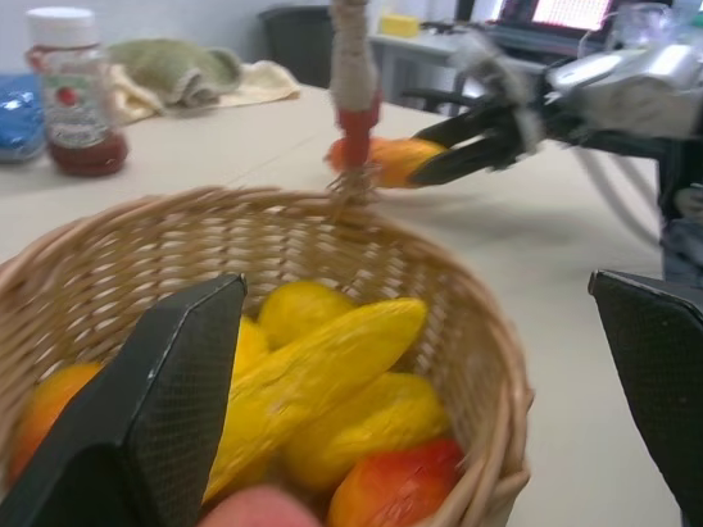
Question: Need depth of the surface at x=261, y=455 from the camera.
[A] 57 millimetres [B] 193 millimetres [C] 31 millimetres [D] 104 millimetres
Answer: [B]

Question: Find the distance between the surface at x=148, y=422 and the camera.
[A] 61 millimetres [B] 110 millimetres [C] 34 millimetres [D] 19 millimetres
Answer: [A]

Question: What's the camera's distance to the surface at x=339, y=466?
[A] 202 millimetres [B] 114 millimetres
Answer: [A]

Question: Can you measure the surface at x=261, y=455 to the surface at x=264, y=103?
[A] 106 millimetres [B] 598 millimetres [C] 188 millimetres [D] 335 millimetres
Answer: [B]

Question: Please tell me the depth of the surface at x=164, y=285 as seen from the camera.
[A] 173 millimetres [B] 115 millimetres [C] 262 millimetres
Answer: [C]

